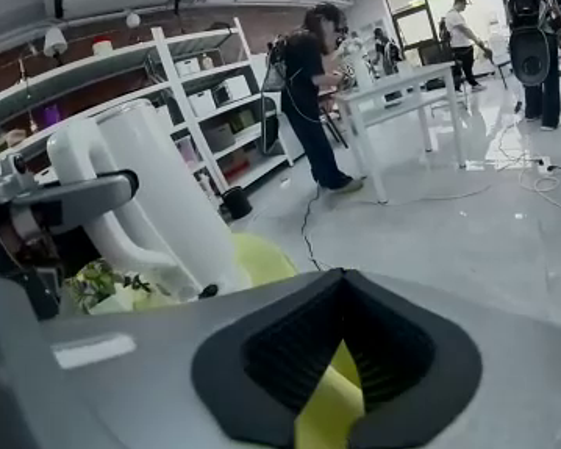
Prompt: Please tell me the depth of the spot at (486, 5) as seen from the camera.
Response: ~1.84 m.

Prompt: Distance between the spot at (424, 185) and the spot at (349, 226) please
Response: ~0.60 m.

Prompt: Can you tell how far the spot at (349, 226) is from the camera?
Response: ~1.48 m.

Prompt: Camera distance of the spot at (447, 221)?
Response: ~1.06 m.

